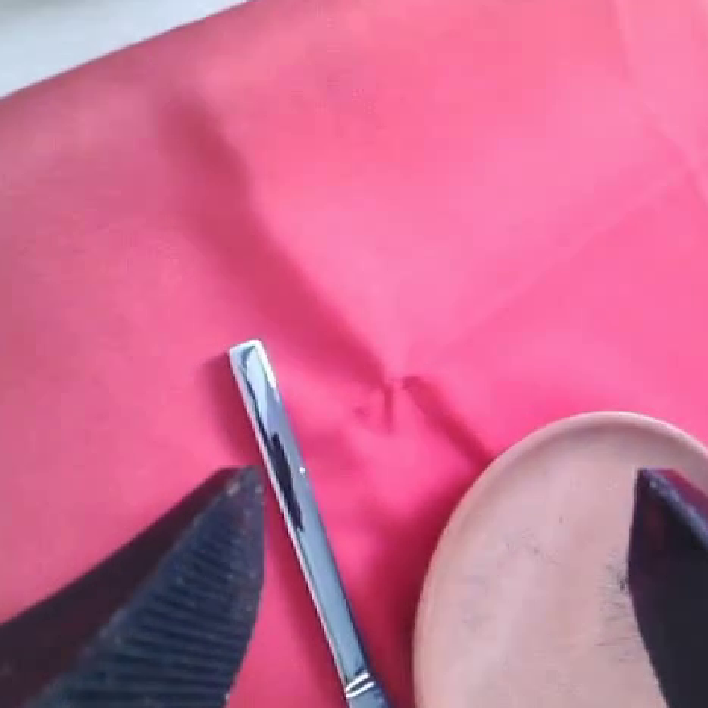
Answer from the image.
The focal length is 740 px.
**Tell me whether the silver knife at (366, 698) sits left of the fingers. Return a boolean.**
True

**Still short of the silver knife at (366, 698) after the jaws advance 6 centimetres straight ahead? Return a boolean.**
True

